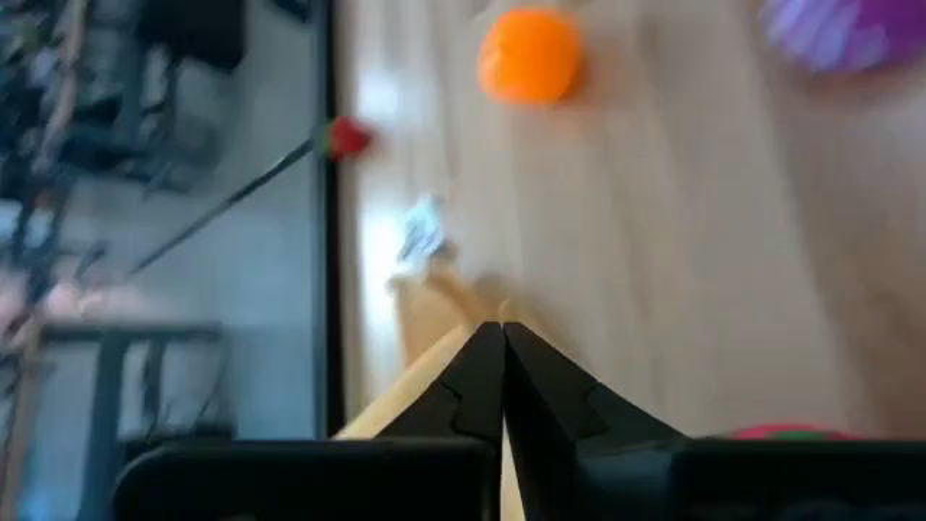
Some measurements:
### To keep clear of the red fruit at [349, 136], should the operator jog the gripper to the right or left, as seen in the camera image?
right

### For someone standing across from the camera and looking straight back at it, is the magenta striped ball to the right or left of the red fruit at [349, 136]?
left

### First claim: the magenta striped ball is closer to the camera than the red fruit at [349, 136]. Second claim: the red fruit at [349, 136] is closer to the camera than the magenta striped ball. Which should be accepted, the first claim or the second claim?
the first claim

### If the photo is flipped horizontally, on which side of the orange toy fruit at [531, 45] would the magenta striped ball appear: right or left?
left

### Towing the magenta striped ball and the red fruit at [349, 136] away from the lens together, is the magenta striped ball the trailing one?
yes

